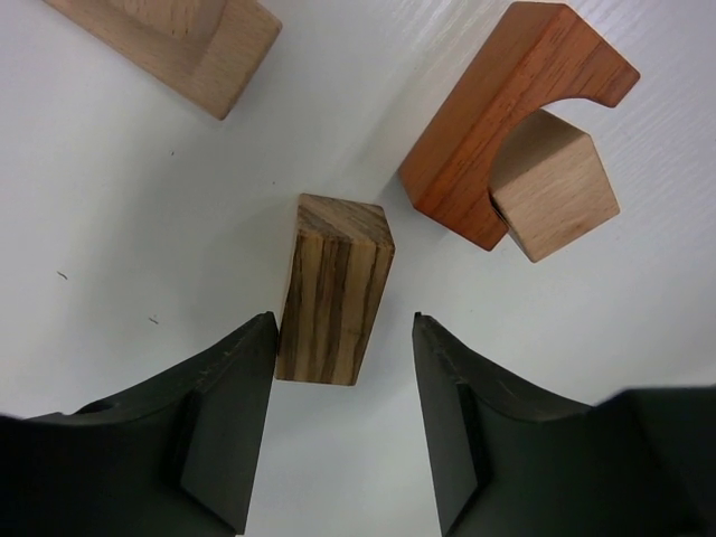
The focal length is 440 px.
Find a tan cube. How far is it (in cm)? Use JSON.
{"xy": [557, 186], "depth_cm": 12.3}
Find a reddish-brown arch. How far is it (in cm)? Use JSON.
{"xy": [491, 145], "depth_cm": 11.5}
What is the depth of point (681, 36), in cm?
13.3
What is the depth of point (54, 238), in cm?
14.8
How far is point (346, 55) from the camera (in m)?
0.13
